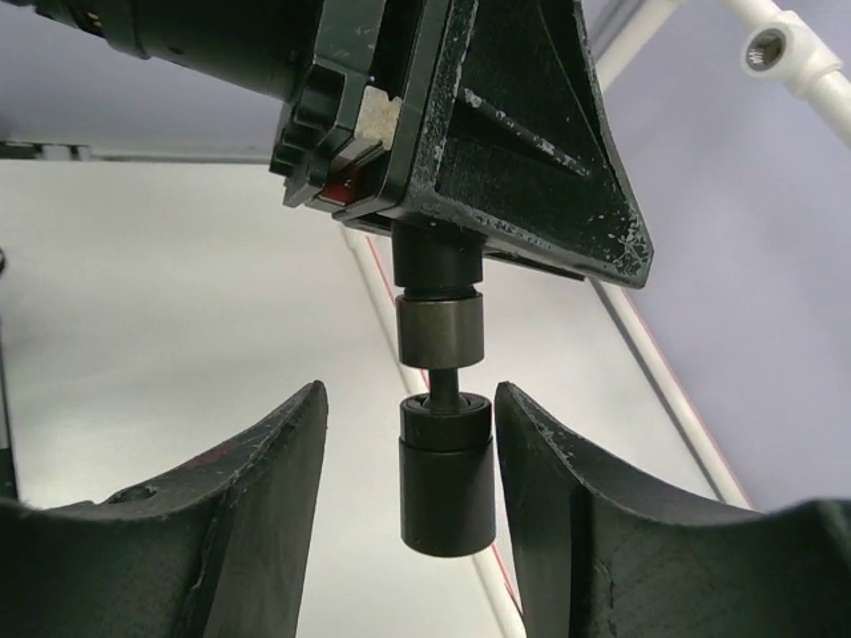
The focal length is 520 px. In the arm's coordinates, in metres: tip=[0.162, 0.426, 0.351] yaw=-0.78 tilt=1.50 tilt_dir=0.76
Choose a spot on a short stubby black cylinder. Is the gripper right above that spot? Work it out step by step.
Short stubby black cylinder: at (444, 445)
Spot straight below the gripper: (412, 394)
Gap right in the image ~ 0.007 m
Gap up in the image ~ -0.017 m
Image right, in the arm's axes = (cos(yaw), sin(yaw)) = (cos(-0.78), sin(-0.78)) = (0.711, -0.703)
Image up, in the arm's axes = (-sin(yaw), cos(yaw)) = (0.703, 0.711)
Move = gap right * image right + gap up * image up = 0.007 * (0.711, -0.703) + (-0.017) * (0.703, 0.711) = (-0.007, -0.017) m
Target = tip + move = (0.162, 0.426) + (-0.007, -0.017) = (0.155, 0.409) m
Distance to move = sqrt((-0.007)**2 + (-0.017)**2) = 0.018 m
Lined up (within 0.02 m)? 0.018 < 0.02, so yes
